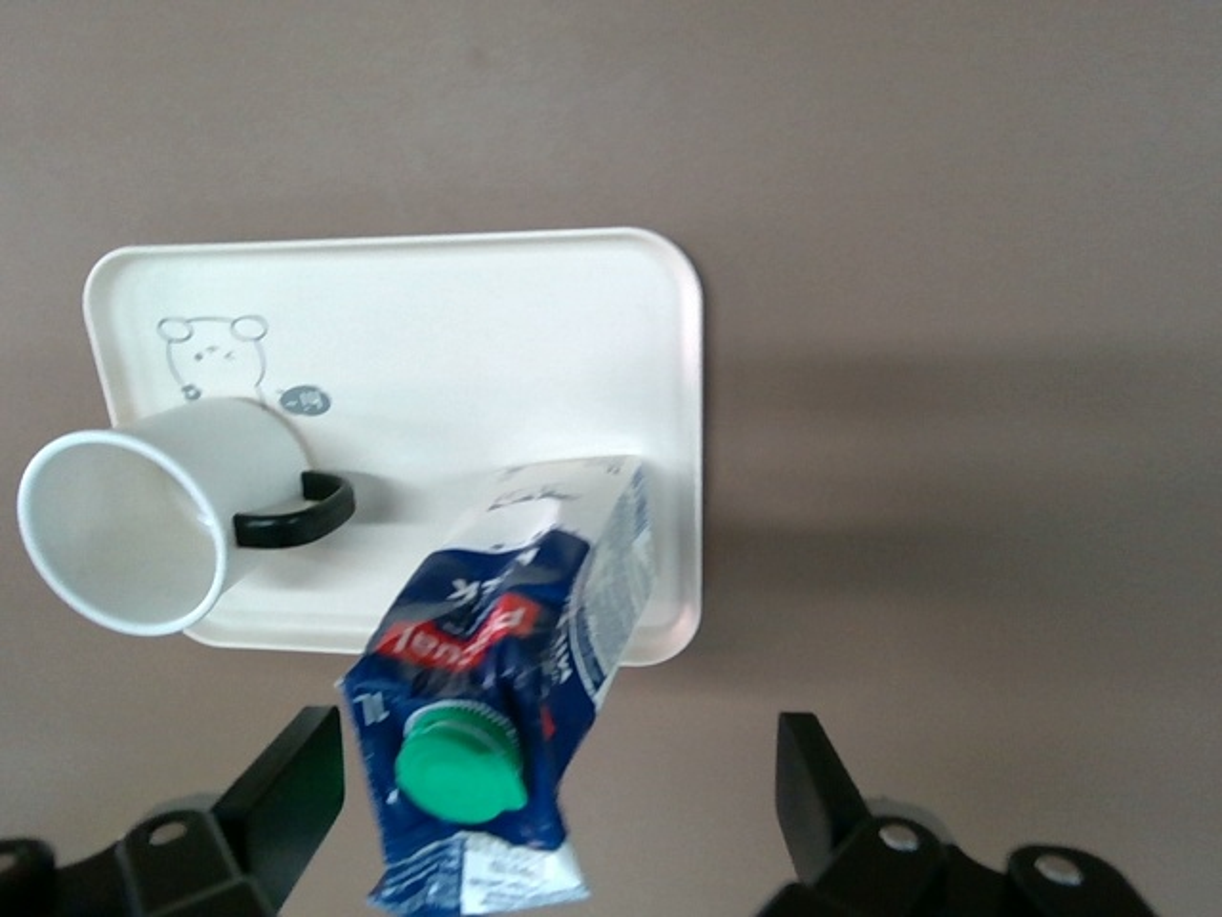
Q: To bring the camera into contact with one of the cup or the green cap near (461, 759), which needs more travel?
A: the cup
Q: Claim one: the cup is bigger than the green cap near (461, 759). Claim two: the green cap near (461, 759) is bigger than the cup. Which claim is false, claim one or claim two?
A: claim two
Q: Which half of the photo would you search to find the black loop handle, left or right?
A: left
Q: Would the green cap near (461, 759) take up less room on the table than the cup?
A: yes
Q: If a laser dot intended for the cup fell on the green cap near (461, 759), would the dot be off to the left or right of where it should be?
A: right
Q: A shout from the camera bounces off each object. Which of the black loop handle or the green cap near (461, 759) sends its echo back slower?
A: the black loop handle
